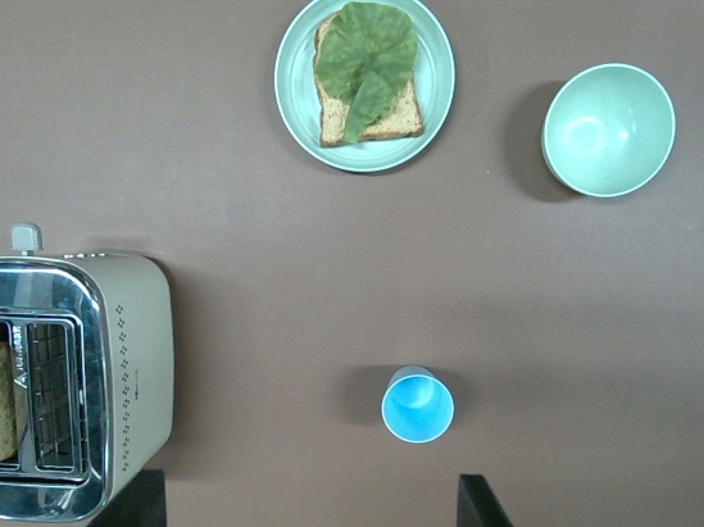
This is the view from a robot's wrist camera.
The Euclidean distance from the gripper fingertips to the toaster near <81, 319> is 36.3 centimetres.
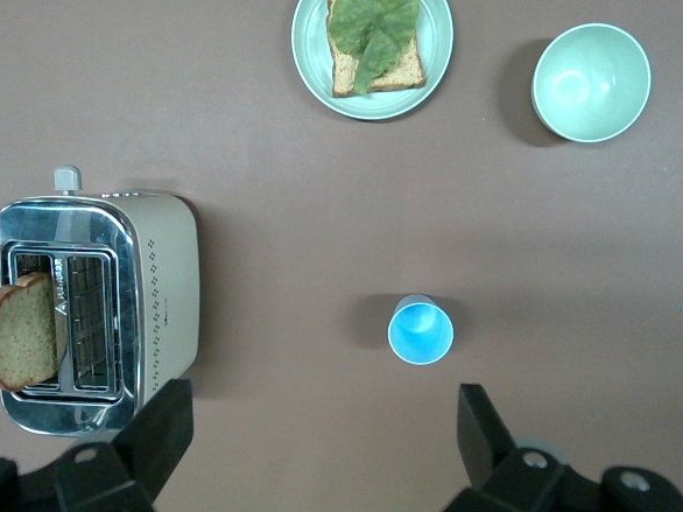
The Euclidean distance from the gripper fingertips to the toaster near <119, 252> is 36.3 centimetres.
